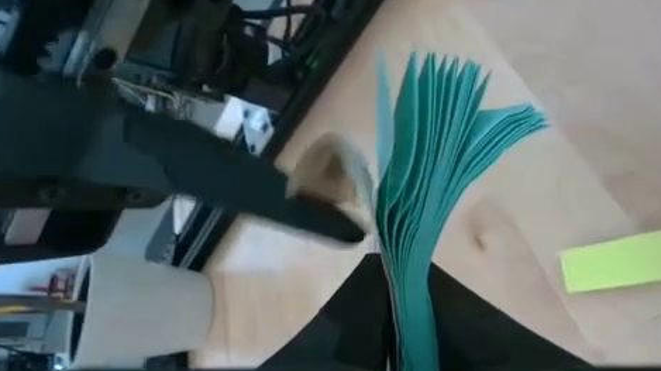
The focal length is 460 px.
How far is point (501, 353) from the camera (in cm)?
6.2
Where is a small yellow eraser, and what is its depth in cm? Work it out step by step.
Location: (625, 261)
Endpoints: (622, 237), (630, 286)
Size in the image = sqrt((630 - 622)^2 + (286 - 237)^2) = 50 px
Real size: about 2.1 cm
Depth = focal length * real size / size in the image = 460 * 2.1 / 50 = 19.3 cm
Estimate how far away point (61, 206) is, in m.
0.122
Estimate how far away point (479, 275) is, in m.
0.257
